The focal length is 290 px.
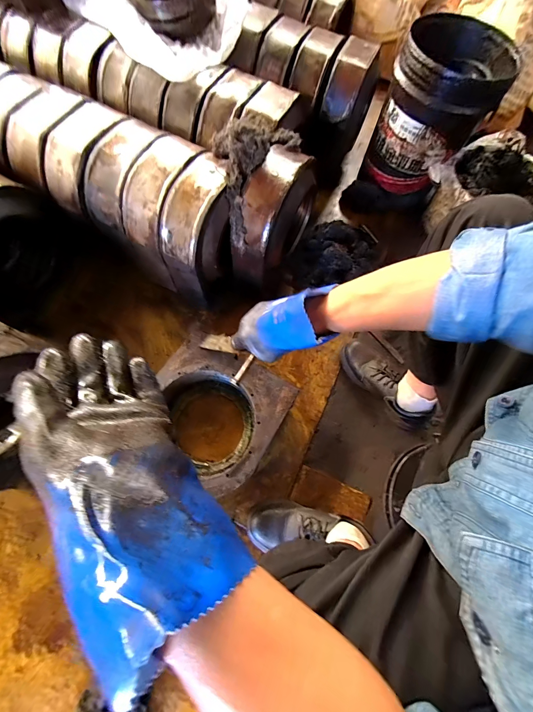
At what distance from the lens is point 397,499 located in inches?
23.06

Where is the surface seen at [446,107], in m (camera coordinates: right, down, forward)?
(0.451, -0.622, 0.726)

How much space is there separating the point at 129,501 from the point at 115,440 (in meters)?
0.045

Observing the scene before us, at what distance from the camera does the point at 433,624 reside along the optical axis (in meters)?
0.280

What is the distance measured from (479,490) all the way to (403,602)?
0.464 feet

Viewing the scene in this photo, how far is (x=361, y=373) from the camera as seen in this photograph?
74.5 cm

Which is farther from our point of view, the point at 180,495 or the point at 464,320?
the point at 464,320

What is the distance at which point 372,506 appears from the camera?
2.236ft

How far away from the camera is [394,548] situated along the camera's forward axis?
0.344 metres

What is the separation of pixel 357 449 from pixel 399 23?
5.647 feet

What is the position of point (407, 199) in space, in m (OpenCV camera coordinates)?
(0.478, -0.532, 0.985)

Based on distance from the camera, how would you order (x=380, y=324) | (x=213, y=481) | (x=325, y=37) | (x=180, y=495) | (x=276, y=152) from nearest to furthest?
(x=180, y=495), (x=380, y=324), (x=213, y=481), (x=276, y=152), (x=325, y=37)

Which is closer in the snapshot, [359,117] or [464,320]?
[464,320]

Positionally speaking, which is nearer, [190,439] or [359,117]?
[190,439]

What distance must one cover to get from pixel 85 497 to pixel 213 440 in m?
0.569

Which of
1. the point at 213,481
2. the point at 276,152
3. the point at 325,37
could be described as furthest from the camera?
the point at 325,37

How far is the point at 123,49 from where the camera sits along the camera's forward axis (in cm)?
71.9

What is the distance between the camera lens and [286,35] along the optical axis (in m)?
0.827

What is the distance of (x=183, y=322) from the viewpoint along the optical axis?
818 mm

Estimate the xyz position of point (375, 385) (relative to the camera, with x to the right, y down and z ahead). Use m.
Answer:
(0.271, 0.073, 0.720)

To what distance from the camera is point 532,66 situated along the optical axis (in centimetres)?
106.0

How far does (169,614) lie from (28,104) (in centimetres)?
98.8

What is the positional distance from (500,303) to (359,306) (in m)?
0.136
